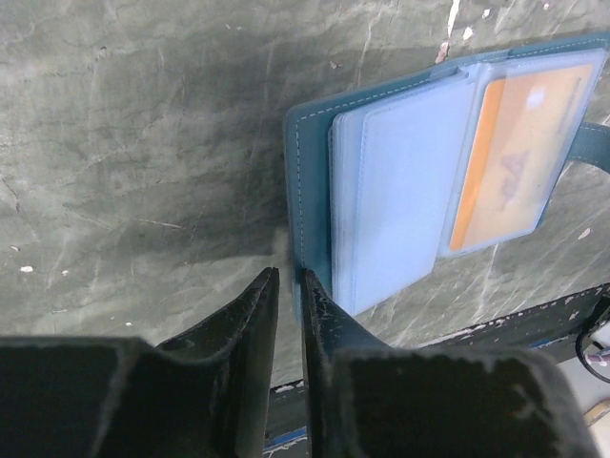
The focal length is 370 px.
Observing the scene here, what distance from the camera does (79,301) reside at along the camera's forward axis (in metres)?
0.139

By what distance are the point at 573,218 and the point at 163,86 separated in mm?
259

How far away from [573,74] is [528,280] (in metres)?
0.164

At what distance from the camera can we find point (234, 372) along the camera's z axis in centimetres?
6.6

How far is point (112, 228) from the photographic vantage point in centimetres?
12.7

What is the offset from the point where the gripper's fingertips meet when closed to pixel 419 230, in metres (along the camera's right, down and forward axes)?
(0.049, -0.019, 0.013)

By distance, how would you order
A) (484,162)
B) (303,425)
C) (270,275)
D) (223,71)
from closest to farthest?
(223,71) → (270,275) → (484,162) → (303,425)

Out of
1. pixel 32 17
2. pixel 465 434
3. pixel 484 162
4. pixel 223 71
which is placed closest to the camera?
pixel 465 434

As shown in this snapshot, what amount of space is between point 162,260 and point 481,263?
0.189 meters

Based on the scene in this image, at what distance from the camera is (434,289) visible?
0.751ft

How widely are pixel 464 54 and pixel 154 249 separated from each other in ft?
0.451

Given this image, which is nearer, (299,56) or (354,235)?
(299,56)

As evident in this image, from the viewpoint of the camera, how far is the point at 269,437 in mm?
256

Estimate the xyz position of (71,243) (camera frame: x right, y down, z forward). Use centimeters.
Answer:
(-7.9, 0.4, 12.5)

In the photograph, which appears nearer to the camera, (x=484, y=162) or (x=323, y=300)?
(x=323, y=300)

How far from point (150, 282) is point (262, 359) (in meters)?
0.065

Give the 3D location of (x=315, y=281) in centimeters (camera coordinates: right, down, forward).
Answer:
(0.4, 1.7, 12.6)

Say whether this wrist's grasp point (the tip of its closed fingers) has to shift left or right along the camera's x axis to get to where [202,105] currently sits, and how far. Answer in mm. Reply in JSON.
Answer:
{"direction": "left", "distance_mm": 33}

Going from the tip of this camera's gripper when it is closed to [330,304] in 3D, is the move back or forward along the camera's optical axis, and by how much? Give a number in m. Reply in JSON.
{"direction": "back", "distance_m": 0.047}

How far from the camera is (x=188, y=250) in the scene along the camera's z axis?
14.4 centimetres

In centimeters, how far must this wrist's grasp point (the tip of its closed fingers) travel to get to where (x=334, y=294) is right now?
2.0

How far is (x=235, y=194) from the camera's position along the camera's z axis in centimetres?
13.8

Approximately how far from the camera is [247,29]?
10.7 centimetres

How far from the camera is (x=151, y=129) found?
0.372 ft

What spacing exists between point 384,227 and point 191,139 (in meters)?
0.079

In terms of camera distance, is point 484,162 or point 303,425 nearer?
point 484,162

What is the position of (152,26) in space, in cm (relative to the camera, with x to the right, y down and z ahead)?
(-4.0, -5.5, 9.8)
